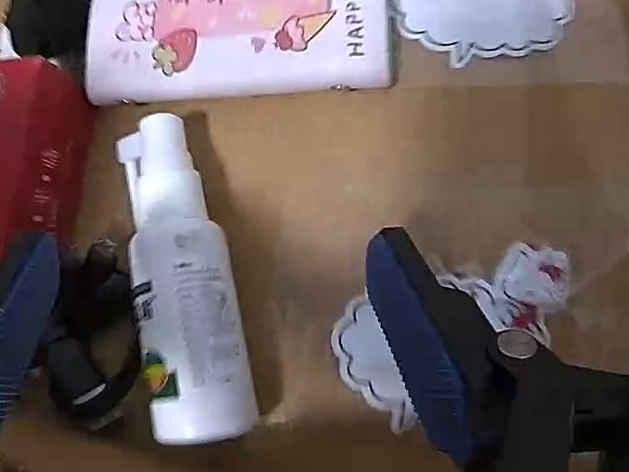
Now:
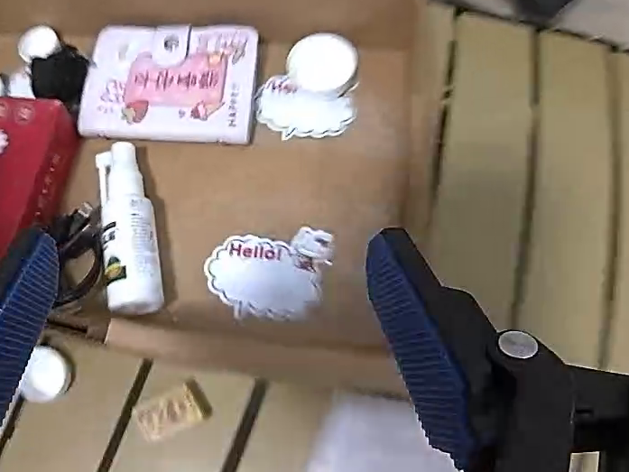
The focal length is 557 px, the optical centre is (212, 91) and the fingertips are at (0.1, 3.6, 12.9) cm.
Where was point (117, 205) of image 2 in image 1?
[153, 249]
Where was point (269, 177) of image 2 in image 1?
[440, 144]
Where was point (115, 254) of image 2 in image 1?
[156, 346]
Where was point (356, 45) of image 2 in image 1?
out of view
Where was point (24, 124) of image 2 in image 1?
out of view
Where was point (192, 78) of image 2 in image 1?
out of view
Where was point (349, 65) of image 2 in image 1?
out of view
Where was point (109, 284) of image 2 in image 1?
[153, 402]
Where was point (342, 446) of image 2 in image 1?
out of view
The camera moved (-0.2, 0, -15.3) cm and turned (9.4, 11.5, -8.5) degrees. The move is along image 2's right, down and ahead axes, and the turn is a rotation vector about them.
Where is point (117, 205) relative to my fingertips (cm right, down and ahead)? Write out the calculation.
Same point in image 1: (153, 249)
Lens distortion: small
Without the rotation = (153, 249) rotated by (-9.4, -11.5, 8.5) degrees = (-5, 343)
Disparity in y = 343 − 205 = 138 px
Pixels from centre = 343 − 91 = 252 px
Depth = (focal length × move down − pixels from centre × move ahead) ÷ disparity = (557 × 0 − 252 × (-15.3)) ÷ 138 = (0 − (-3855.6)) ÷ 138 = 3855.6 ÷ 138 = 27.9 cm
Right of the camera ≈ -4.9 cm
Down from the camera ≈ 5.9 cm
Offset = (right, down, depth) − fingertips = (-4.9, 5.9, 27.9) − (0.1, 3.6, 12.9) = (-5.0, 2.3, 15.0) cm
Between the fingers? no
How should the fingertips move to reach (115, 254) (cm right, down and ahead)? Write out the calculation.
Same point in image 1: (156, 346)
Lens distortion: large, but it has little effect on this depth
Without the rotation = (156, 346) rotated by (-9.4, -11.5, 8.5) degrees = (-24, 462)
Disparity in y = 462 − 254 = 208 px
Pixels from centre = 462 − 91 = 371 px
Depth = (focal length × move down − pixels from centre × move ahead) ÷ disparity = (557 × 0 − 371 × (-15.3)) ÷ 208 = (0 − (-5676.3)) ÷ 208 = 5676.3 ÷ 208 = 27.3 cm
Right of the camera ≈ -4.9 cm
Down from the camera ≈ 8.3 cm
Offset = (right, down, depth) − fingertips = (-4.9, 8.3, 27.3) − (0.1, 3.6, 12.9) = (-5.0, 4.7, 14.4) cm
Between the fingers? no
